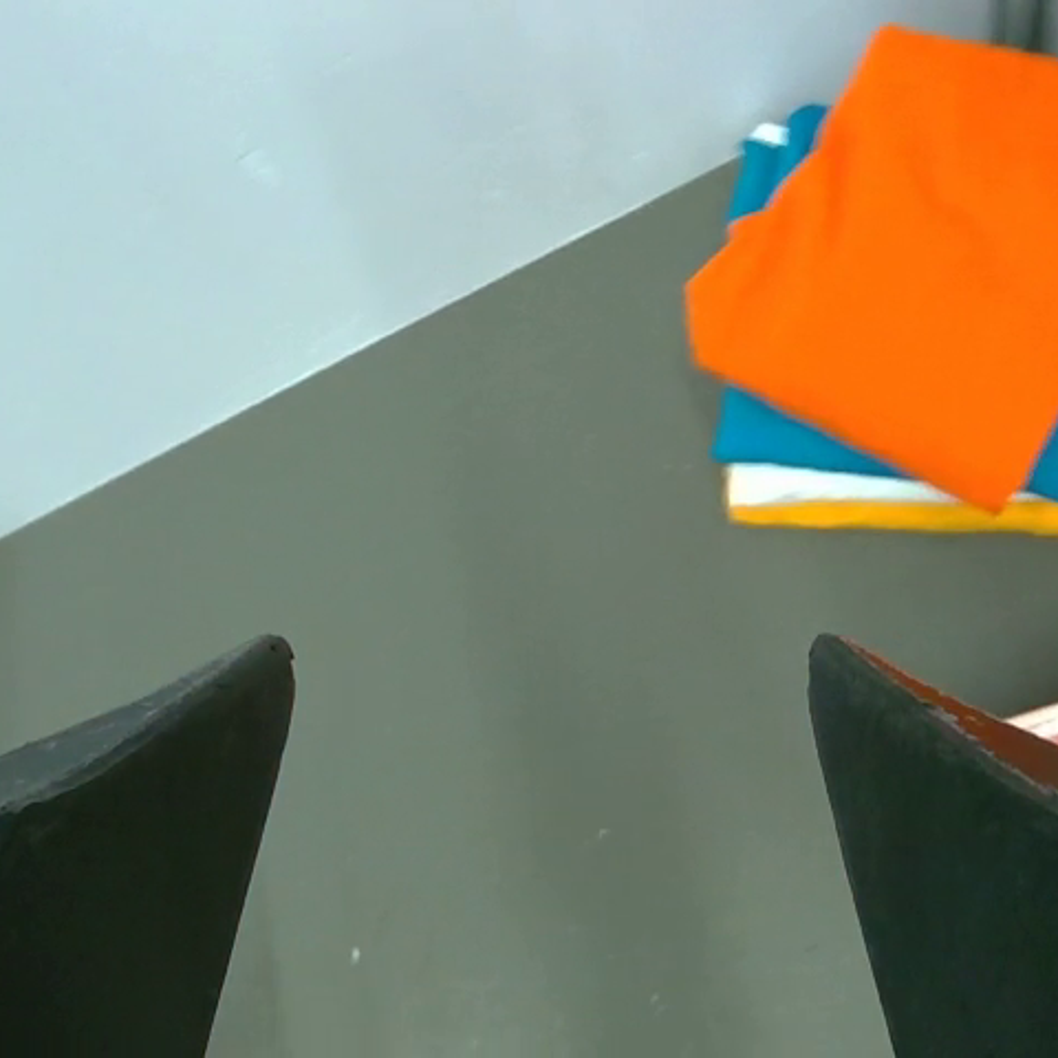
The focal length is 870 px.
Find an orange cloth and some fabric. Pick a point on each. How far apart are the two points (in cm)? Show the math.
Orange cloth: at (920, 296), depth ≈ 35.5 cm
Fabric: at (754, 430), depth ≈ 41.8 cm
Gap in the image plane ≈ 7.3 cm
Depth gap = 41.8 − 35.5 = 6.3 cm
Straight-line distance = √(gap in the image plane² + depth gap²) = √(7.3² + 6.3²) = 9.6 cm
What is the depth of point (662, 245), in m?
0.563
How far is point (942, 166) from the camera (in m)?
0.364
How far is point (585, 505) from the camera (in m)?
0.529
